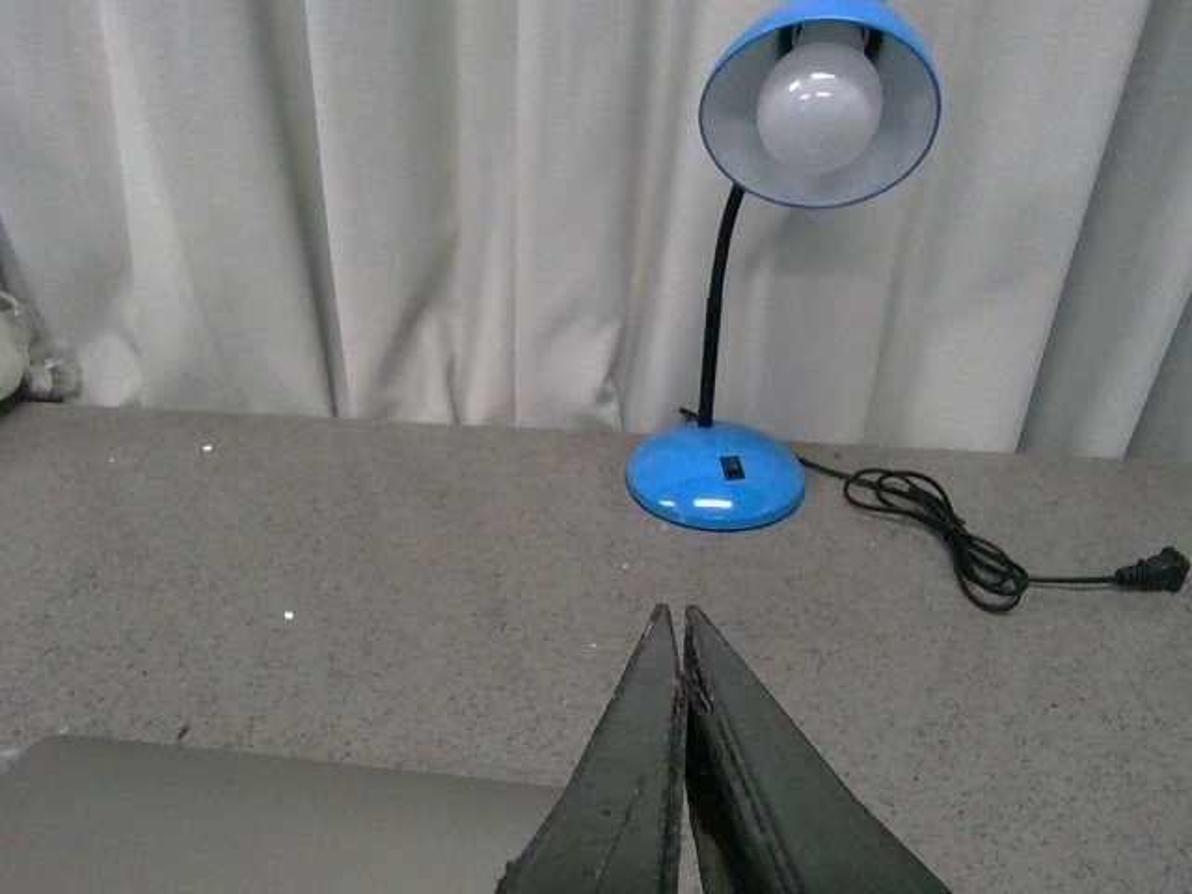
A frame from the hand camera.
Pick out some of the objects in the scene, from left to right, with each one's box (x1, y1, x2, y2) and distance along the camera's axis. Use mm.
1. white curtain: [0, 0, 1192, 458]; 630 mm
2. blue desk lamp: [626, 0, 941, 531]; 349 mm

